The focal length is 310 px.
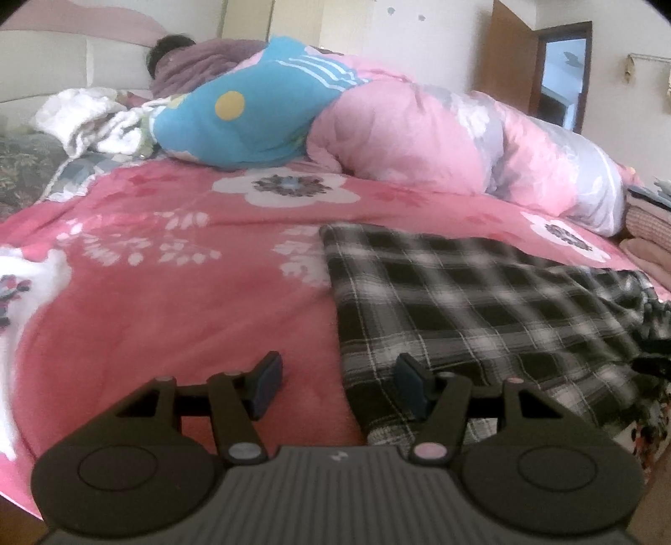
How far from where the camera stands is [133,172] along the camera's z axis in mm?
484

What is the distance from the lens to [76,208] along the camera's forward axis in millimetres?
323

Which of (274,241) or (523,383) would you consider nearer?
(523,383)

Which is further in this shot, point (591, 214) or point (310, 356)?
point (591, 214)

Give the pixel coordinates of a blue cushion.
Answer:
(252, 122)

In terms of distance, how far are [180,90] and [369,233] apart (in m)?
1.04

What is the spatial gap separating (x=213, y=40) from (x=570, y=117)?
2626 millimetres

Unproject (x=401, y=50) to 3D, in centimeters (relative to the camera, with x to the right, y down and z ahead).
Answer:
(53.3, -198.8, 203.5)

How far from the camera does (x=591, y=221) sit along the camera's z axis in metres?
0.67

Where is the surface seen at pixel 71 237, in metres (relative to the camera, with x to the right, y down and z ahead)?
(-0.283, -0.053, 0.240)

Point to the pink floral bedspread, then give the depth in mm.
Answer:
[168, 294], 200 mm

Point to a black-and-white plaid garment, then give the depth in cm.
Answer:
(474, 310), 21.7 cm

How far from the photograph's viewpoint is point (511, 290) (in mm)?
250

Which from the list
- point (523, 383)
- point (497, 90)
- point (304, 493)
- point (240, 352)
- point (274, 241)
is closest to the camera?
point (304, 493)

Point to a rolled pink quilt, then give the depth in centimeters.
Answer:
[420,138], 54.2 centimeters

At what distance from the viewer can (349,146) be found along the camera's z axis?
55.5cm

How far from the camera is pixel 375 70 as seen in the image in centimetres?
53.5

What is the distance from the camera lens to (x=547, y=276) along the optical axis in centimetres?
28.8

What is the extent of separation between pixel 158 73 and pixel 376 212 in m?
1.08

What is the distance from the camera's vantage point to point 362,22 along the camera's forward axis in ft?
5.34

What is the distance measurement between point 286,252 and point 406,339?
0.475 feet
